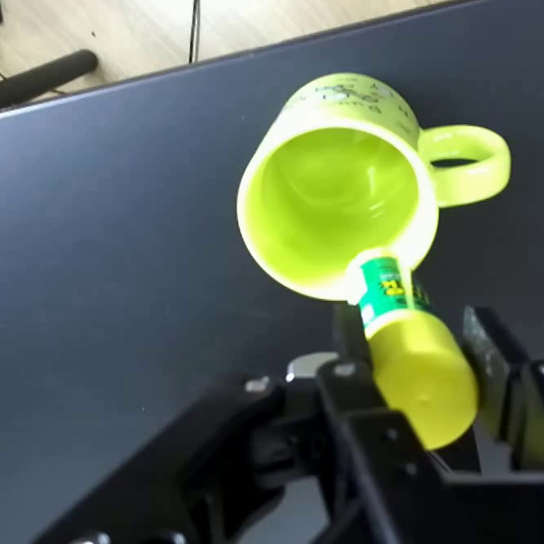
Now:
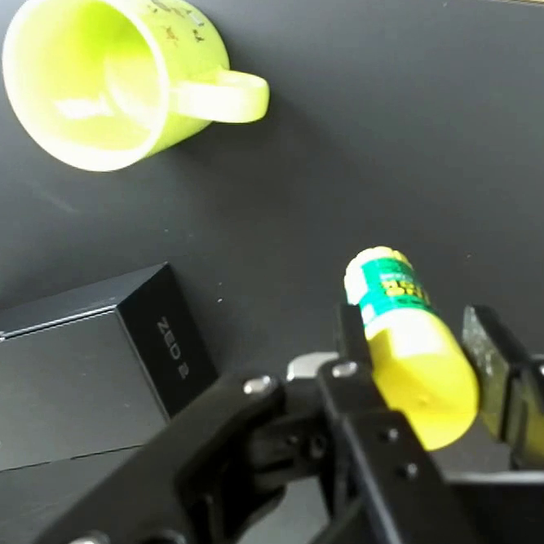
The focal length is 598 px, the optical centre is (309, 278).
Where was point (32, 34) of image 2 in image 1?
[257, 182]
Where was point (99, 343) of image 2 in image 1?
hidden
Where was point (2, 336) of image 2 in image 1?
hidden
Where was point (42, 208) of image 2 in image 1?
[245, 324]
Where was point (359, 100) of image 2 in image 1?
out of view
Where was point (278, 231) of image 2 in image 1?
[509, 266]
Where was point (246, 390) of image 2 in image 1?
on the gripper
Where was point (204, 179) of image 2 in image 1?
hidden
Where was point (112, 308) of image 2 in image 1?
hidden
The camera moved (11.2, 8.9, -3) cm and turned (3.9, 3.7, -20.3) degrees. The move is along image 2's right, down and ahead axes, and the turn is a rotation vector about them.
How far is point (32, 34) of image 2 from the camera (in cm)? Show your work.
Same point in image 1: (257, 182)
Lens distortion: small
Corrected for the turn = (257, 182) rotated by (-3.9, -3.7, 20.3) degrees = (249, 203)
Shift in x = 249 − 32 = 217 px
Pixels from centre = 249 − 309 = -60 px
Depth = (focal length × move right − pixels from centre × move ahead) ÷ shift = (598 × 11.2 − (-60) × (-3)) ÷ 217 = (6697.6 − 180) ÷ 217 = 6517.6 ÷ 217 = 30.0 cm
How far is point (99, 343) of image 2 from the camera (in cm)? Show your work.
Same point in image 1: hidden, so can't triangulate
Estimated depth ≈ 37.5 cm
